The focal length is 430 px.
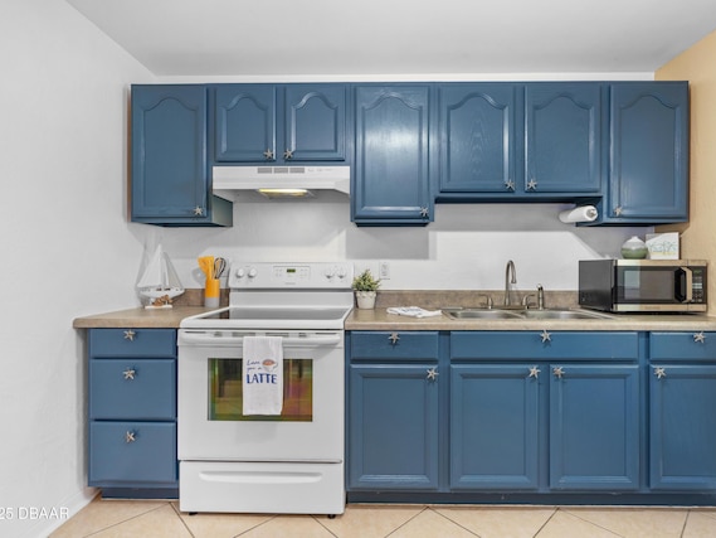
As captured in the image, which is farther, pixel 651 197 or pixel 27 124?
pixel 651 197

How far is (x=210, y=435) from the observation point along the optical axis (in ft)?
6.71

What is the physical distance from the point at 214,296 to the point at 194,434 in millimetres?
868

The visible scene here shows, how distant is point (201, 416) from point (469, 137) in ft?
6.50

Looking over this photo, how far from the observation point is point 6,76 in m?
1.69

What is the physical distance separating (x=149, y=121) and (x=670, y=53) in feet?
9.71

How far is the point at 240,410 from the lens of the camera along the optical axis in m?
2.04

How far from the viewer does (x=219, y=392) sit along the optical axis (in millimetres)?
2055

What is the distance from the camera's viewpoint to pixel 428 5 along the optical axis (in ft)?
6.49

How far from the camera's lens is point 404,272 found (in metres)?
2.72

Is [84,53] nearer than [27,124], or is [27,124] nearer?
[27,124]

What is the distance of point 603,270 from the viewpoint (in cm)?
234

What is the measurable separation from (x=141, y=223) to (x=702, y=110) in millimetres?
3195

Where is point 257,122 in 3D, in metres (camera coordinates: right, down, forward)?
(-0.56, -0.81, 2.42)

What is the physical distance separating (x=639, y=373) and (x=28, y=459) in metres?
2.69

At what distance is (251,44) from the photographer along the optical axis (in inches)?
93.0

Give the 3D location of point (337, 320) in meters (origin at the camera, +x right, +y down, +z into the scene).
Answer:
(-0.09, 0.24, 2.04)

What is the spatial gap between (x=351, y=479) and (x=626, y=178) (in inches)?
84.1

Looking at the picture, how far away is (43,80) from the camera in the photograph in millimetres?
1871

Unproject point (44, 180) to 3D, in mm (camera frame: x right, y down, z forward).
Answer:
(-1341, -378, 1882)
